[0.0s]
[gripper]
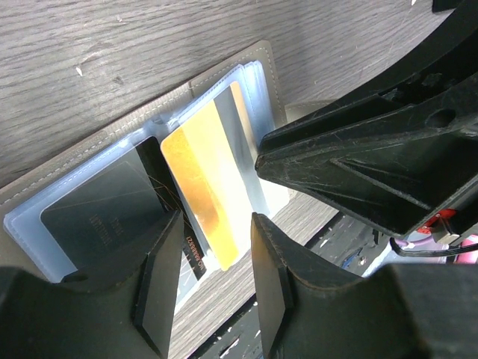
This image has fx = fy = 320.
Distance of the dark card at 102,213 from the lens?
about 12.6 centimetres
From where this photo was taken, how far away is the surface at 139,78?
about 12.9 centimetres
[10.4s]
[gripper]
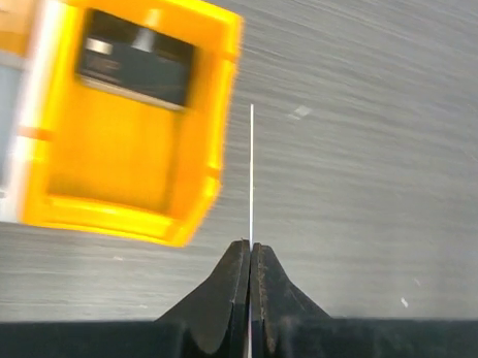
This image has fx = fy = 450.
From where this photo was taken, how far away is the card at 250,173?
about 42.1 centimetres
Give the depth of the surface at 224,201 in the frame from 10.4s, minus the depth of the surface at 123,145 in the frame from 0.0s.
28.2 centimetres
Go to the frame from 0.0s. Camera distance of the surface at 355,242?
about 33.7 centimetres
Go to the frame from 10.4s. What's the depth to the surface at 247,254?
about 12.5 centimetres
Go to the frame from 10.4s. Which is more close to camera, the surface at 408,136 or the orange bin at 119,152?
the orange bin at 119,152
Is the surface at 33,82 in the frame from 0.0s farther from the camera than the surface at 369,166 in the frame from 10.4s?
no
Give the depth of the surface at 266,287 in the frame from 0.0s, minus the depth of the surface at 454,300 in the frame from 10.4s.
-42.0 centimetres
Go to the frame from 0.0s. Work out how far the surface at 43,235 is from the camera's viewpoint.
about 11.3 centimetres
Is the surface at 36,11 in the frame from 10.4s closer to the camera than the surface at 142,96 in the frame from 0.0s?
no
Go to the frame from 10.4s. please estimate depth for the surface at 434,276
about 50.7 centimetres
